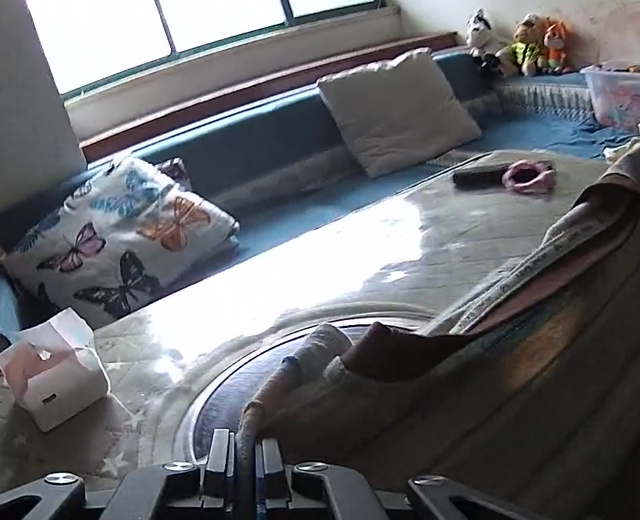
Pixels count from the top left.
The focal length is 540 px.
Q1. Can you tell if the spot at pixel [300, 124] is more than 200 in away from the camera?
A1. no

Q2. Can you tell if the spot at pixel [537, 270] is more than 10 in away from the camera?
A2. no

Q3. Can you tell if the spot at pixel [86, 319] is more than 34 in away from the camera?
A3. yes

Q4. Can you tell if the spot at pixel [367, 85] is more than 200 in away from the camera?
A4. no

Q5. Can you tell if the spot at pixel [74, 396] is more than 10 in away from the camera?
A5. yes

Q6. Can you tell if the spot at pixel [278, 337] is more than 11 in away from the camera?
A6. yes

